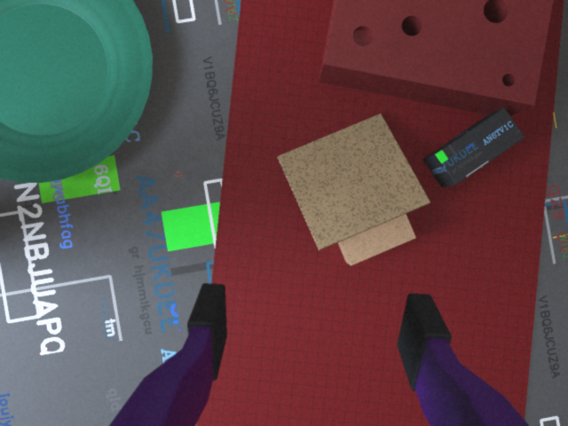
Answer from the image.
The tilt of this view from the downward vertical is 2°.
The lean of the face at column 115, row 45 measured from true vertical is 71°.
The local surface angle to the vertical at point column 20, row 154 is 77°.
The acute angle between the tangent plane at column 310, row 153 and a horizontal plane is 16°.
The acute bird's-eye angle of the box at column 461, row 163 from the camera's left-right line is 34°.
